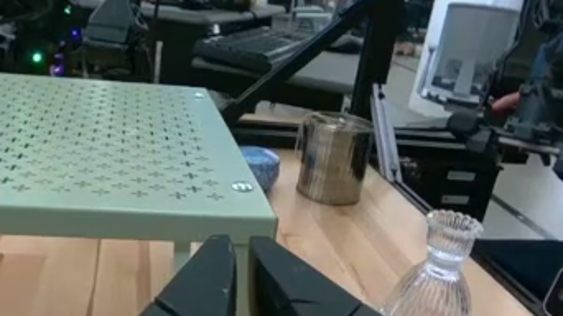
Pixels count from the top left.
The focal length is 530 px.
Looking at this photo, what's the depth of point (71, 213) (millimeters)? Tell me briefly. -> The camera is 189 millimeters from point (71, 213).
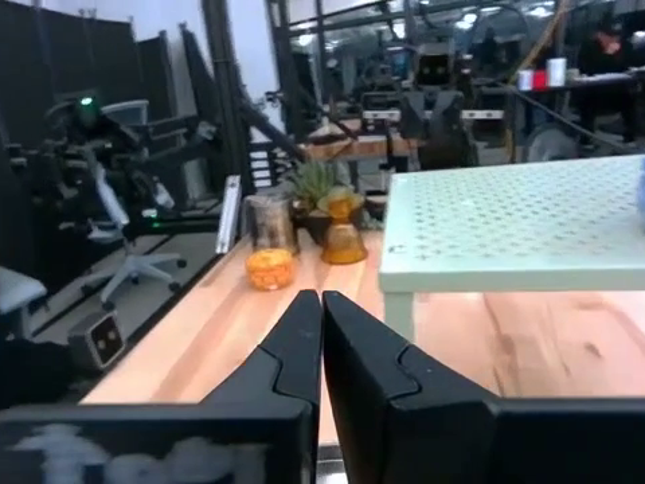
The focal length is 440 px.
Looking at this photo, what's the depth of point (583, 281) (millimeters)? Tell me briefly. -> The camera is 210 millimeters from point (583, 281).
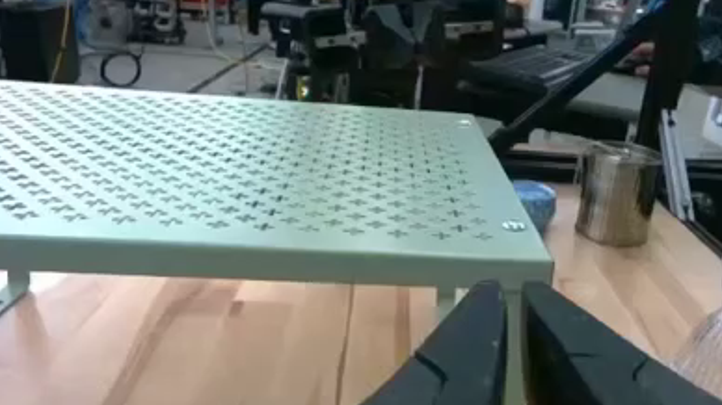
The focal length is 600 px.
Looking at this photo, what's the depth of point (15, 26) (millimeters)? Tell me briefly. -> The camera is 2842 millimeters from point (15, 26).
